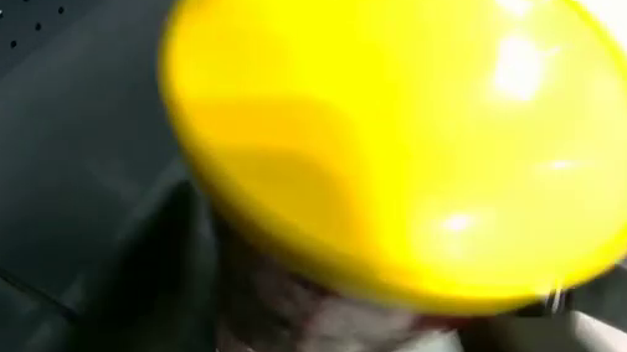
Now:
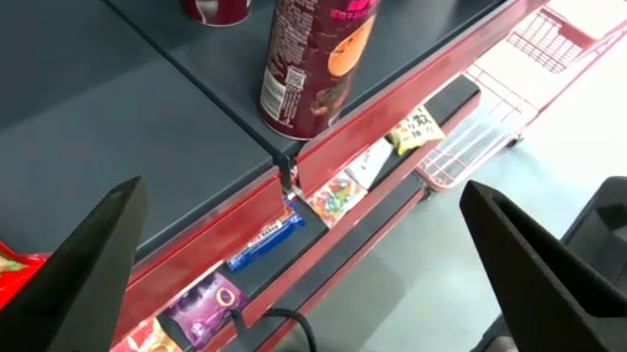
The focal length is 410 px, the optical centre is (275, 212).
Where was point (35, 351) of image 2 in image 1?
on the gripper
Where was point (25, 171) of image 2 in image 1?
out of view
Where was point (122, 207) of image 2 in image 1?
on the gripper
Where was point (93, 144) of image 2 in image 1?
out of view
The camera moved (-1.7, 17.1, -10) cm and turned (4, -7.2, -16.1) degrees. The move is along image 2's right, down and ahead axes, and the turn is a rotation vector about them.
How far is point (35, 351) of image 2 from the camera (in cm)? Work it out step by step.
In image 1: it moves with the camera, so can't triangulate
Depth by eye ≈ 6.9 cm
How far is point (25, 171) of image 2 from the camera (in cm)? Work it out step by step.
In image 1: out of view, so can't triangulate
Depth by eye ≈ 26.6 cm
